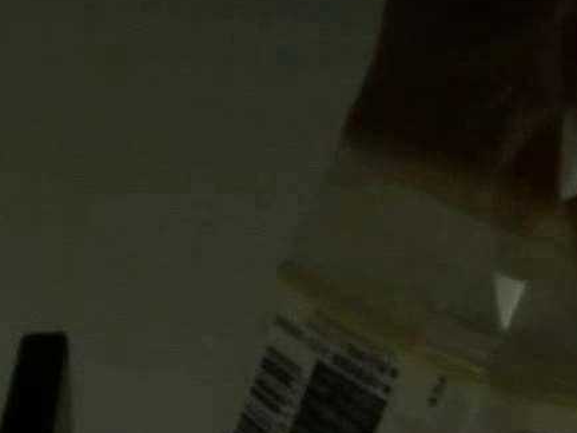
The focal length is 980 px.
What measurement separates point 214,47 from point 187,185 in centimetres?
4.9

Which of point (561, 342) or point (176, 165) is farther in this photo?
point (176, 165)

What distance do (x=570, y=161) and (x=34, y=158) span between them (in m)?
0.216

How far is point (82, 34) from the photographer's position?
34.1cm

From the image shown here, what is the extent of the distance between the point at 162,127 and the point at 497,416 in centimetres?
20.0

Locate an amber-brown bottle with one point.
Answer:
(482, 247)

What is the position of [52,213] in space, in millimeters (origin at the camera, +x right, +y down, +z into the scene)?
(-85, -1, 348)

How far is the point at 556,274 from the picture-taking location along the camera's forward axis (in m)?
0.181

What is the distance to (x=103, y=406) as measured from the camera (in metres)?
0.359

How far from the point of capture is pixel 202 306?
14.03 inches

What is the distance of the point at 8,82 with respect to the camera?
1.118 feet

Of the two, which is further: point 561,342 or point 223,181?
point 223,181

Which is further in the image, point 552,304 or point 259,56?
point 259,56

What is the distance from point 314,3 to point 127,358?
0.469 feet

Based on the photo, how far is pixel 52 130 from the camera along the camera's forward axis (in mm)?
344

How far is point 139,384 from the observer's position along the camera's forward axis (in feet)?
1.177

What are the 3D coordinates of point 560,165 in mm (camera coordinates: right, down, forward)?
(47, -9, 180)

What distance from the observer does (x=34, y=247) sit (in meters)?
0.349
